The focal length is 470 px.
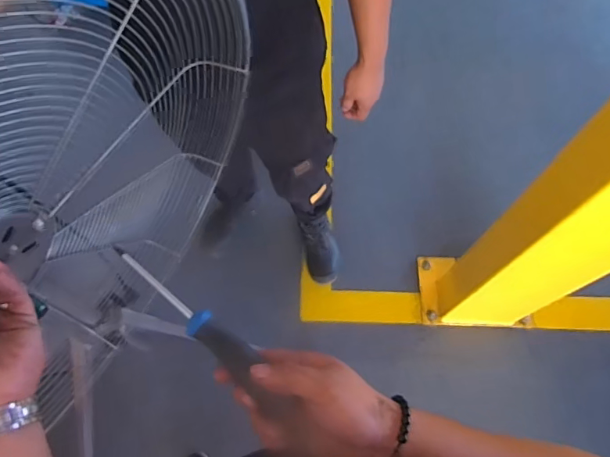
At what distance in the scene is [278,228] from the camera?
160.4cm

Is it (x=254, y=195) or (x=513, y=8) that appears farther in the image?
(x=513, y=8)

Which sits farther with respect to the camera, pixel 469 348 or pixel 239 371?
pixel 469 348

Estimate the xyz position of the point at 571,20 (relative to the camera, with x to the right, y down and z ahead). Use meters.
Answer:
(1.100, -0.863, 1.996)

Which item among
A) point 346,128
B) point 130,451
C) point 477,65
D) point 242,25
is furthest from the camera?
point 477,65

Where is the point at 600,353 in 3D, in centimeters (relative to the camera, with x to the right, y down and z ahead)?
(92.1, 39.1, 153.5)

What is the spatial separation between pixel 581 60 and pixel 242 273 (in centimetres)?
153.6

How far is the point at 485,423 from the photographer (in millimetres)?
1567

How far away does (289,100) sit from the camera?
0.831 metres

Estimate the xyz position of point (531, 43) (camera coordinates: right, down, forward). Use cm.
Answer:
(96.8, -79.5, 205.7)

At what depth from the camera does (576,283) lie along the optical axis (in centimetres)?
133.1

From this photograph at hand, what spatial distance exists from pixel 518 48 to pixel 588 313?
1153 millimetres

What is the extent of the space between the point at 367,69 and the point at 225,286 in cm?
102.1

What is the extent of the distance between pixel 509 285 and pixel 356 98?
0.880 metres

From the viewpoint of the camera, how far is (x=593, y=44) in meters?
1.947

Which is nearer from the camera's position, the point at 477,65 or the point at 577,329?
the point at 577,329

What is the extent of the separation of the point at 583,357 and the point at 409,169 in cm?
84.4

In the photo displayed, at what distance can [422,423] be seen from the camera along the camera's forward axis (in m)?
0.406

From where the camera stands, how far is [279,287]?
165.2 centimetres

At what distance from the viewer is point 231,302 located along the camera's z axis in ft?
5.430

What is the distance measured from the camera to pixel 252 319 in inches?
65.65

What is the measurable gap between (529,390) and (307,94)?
123.7 cm

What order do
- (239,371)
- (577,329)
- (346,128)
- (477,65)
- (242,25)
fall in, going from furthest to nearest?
(477,65)
(346,128)
(577,329)
(242,25)
(239,371)
